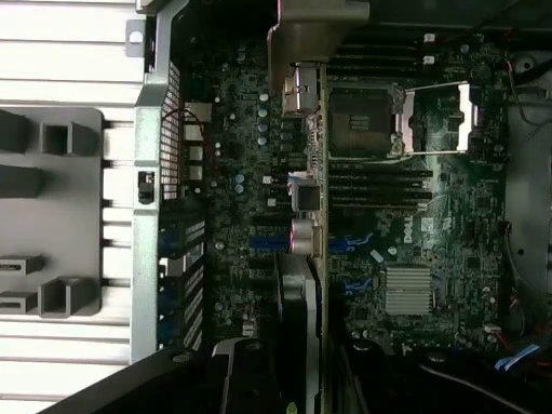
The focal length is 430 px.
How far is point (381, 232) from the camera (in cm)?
40.8
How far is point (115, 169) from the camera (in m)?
0.429
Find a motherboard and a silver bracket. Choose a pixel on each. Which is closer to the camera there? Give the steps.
Motherboard: at (414, 154), depth ≈ 39.4 cm
Silver bracket: at (315, 11), depth ≈ 11.7 cm
Depths: 11.7 < 39.4
Answer: silver bracket
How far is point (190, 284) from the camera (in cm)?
33.9
